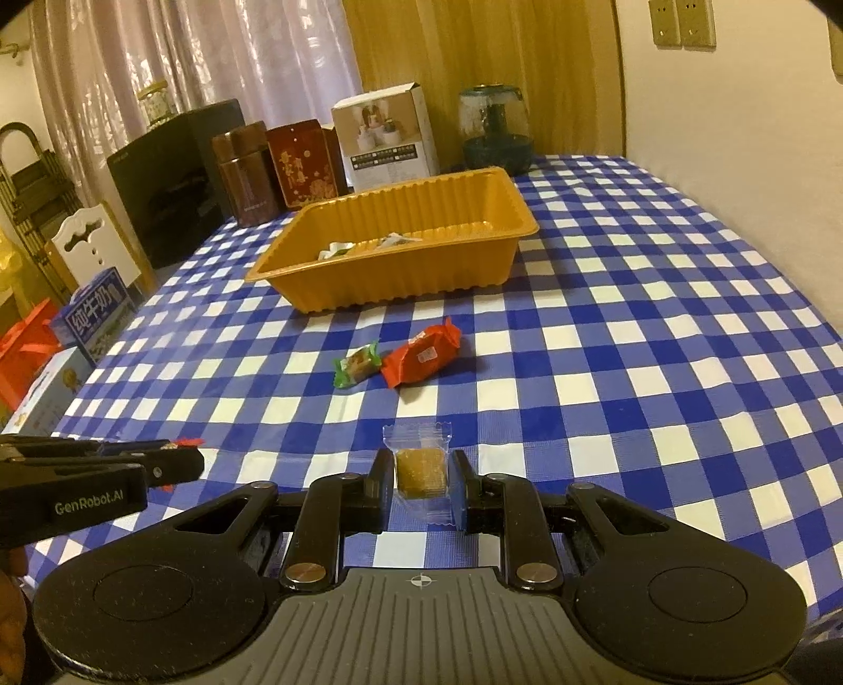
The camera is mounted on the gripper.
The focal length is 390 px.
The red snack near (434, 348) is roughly 29mm across.
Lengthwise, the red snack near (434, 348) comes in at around 64mm.
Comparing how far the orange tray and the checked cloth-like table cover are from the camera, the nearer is the checked cloth-like table cover.
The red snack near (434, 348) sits 278mm from the camera.
